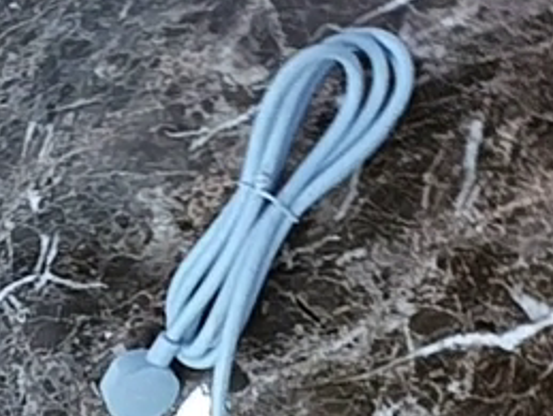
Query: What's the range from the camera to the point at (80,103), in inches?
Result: 16.5
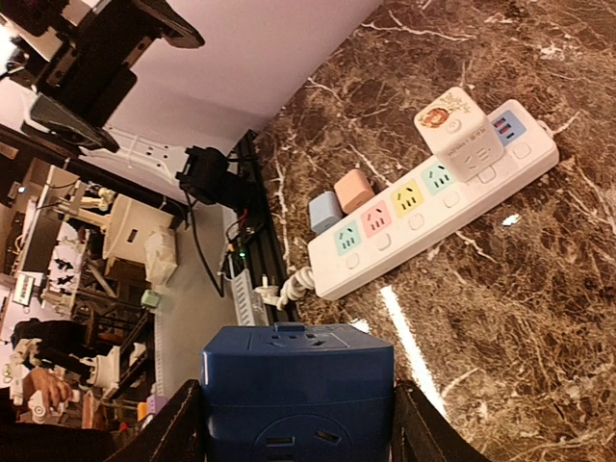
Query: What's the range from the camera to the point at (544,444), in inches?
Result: 6.8
